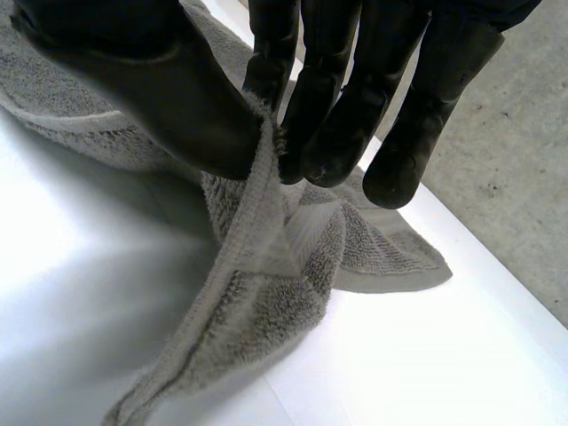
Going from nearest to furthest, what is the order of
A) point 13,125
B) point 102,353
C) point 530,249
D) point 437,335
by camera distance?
point 102,353
point 13,125
point 437,335
point 530,249

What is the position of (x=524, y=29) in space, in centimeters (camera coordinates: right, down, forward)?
(37.0, -27.4, 52.7)

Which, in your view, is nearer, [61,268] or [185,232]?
[61,268]

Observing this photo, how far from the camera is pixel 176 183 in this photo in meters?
0.223

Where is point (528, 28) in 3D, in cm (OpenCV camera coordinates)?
(37.4, -27.4, 52.4)

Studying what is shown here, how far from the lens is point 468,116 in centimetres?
58.4

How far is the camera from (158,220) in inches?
7.79

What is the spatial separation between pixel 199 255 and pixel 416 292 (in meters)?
0.215

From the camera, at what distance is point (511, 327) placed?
39.8cm

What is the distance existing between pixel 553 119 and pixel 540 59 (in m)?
0.093

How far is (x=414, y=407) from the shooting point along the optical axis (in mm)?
216

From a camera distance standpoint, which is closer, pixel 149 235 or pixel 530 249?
pixel 149 235

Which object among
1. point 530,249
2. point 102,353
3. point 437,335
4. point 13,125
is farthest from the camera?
point 530,249

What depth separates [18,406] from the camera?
116 millimetres

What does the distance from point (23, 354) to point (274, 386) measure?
10.8 centimetres

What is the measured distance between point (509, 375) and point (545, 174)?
35.7cm

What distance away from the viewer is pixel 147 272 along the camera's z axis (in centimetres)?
17.4

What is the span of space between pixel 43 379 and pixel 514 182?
0.638 meters

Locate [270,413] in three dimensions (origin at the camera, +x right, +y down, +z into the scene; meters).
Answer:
(-0.005, 0.095, 0.162)

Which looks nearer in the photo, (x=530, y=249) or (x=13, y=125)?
(x=13, y=125)

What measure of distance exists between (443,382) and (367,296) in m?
0.078

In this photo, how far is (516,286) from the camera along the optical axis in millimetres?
532

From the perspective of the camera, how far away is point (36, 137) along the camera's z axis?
7.48 inches
